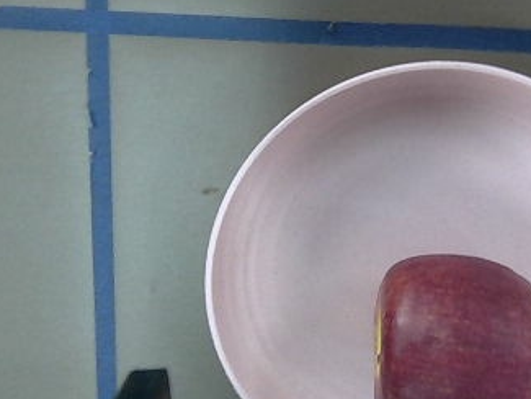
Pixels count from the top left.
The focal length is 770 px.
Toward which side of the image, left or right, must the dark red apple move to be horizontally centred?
left
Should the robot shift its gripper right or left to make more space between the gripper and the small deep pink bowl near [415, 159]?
left
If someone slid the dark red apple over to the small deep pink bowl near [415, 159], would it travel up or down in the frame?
up
